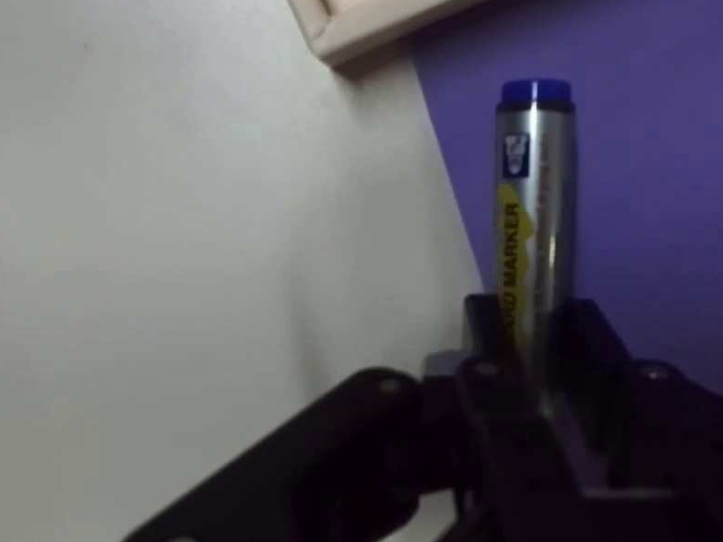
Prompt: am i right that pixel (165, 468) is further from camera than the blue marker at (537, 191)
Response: Yes

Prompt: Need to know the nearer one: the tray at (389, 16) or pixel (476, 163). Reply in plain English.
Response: Of pixel (476, 163) and the tray at (389, 16), the one nearer the lens is the tray at (389, 16).

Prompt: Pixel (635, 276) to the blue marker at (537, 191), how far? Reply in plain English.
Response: The distance of pixel (635, 276) from the blue marker at (537, 191) is about 2.0 in.

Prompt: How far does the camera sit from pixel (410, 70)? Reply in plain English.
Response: The camera sees pixel (410, 70) at a depth of 7.3 in.

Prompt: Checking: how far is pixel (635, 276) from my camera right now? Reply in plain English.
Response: Relative to the camera, pixel (635, 276) sits at a depth of 7.5 in.

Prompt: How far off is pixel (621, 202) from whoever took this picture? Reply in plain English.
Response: The camera is separated from pixel (621, 202) by 7.3 in.

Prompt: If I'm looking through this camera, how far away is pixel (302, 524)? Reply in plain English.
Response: Pixel (302, 524) has a depth from the camera of 3.7 in.

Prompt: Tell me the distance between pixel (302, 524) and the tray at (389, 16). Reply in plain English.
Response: The vector from pixel (302, 524) to the tray at (389, 16) has a length of 4.5 in.

